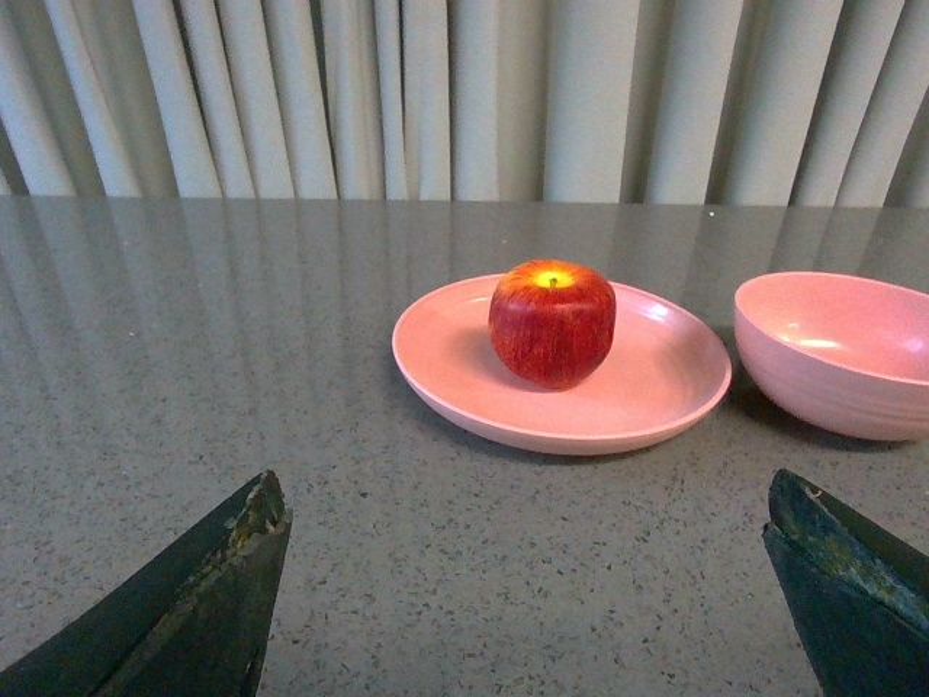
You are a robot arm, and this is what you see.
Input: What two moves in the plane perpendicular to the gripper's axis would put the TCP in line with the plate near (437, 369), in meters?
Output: Left: 0.024 meters, down: 0.111 meters.
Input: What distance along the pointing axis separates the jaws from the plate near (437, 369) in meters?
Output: 0.221 meters.
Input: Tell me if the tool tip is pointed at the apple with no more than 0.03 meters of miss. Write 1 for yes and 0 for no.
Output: 0
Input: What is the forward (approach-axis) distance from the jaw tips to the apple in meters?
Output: 0.191 meters.
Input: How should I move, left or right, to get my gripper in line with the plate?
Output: Left.
